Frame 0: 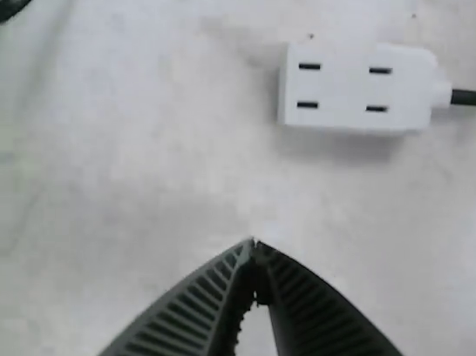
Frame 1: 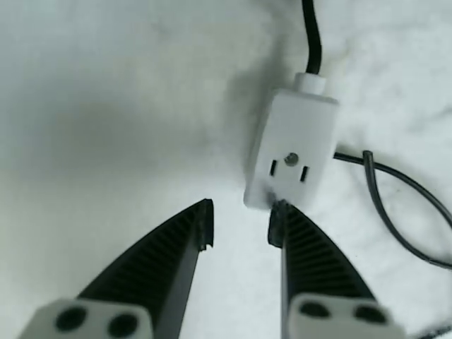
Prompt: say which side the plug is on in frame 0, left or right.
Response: Right.

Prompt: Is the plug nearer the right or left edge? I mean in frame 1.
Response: Right.

